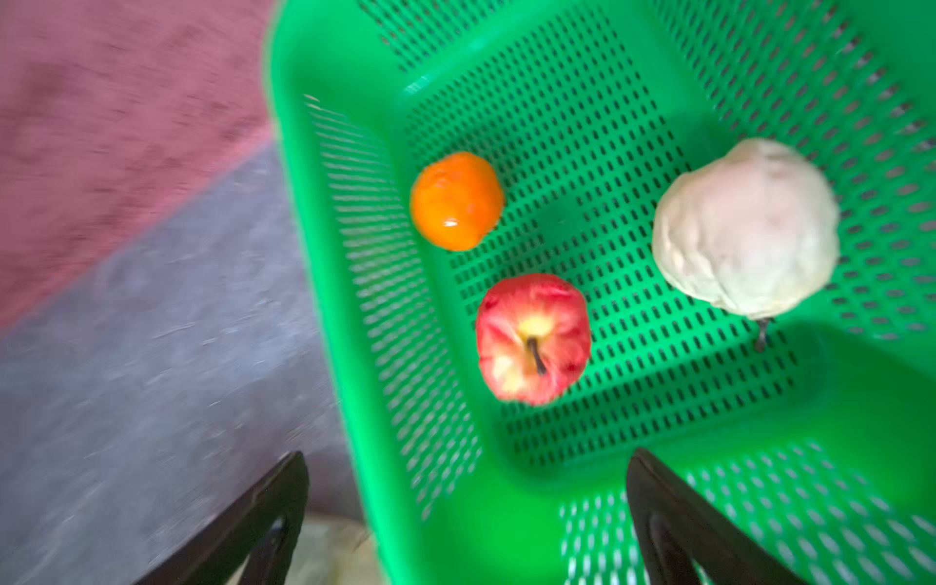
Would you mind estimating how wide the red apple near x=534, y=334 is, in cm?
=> The breadth of the red apple near x=534, y=334 is about 5.8 cm.
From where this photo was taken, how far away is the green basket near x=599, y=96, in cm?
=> From where the picture was taken, the green basket near x=599, y=96 is about 23.1 cm away.
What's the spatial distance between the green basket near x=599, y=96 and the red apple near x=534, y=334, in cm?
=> The 3D distance between the green basket near x=599, y=96 and the red apple near x=534, y=334 comes to 17.3 cm.
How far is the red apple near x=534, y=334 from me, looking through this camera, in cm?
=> The range from the camera to the red apple near x=534, y=334 is 16.4 cm.
